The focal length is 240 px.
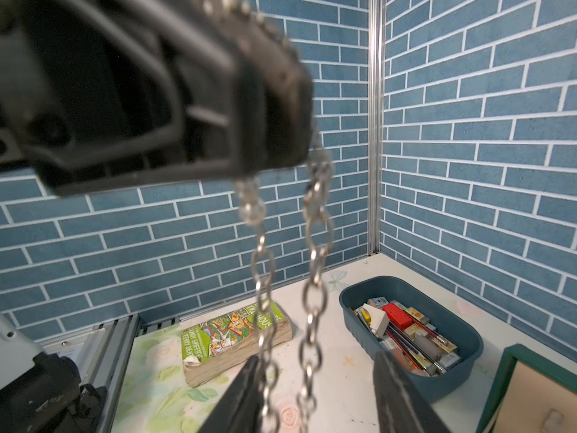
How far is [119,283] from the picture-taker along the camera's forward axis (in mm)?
617

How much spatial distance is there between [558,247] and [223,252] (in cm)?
71.4

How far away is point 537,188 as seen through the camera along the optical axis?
39.1 cm

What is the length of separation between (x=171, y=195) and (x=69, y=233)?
207mm

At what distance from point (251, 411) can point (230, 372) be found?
0.431 m

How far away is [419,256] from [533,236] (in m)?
0.292

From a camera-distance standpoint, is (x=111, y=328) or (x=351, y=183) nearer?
(x=111, y=328)

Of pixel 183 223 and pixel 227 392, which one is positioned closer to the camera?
pixel 227 392

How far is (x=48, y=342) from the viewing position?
1.927 ft

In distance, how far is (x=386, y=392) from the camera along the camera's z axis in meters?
0.068

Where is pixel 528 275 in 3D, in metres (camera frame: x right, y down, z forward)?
(0.470, 0.107, 0.424)

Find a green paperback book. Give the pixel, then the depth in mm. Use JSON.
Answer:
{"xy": [233, 334], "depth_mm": 487}

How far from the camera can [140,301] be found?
64.2cm

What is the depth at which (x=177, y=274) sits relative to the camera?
65.6 centimetres

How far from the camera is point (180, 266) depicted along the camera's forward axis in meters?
0.652

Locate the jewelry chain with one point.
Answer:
(314, 293)

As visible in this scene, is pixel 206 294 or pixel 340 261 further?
pixel 340 261

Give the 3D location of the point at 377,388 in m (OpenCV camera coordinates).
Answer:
(0.031, 0.055, 0.079)

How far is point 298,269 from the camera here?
775 millimetres
